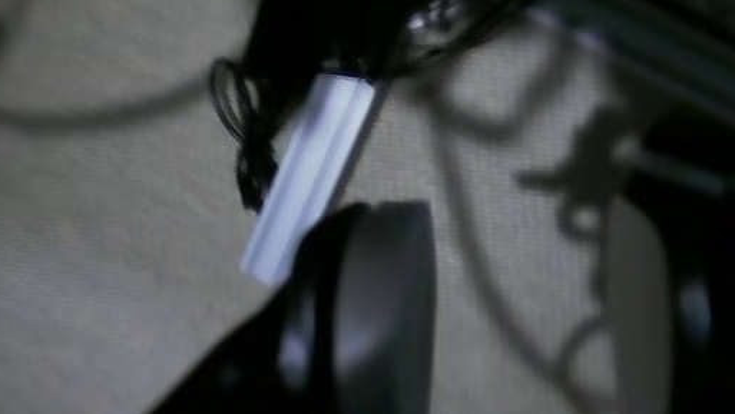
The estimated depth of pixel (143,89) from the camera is twenty-five centimetres.
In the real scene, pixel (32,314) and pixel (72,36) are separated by nine centimetres, point to point.
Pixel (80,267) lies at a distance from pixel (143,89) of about six centimetres.
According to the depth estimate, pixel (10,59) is twenty-six centimetres from the camera.
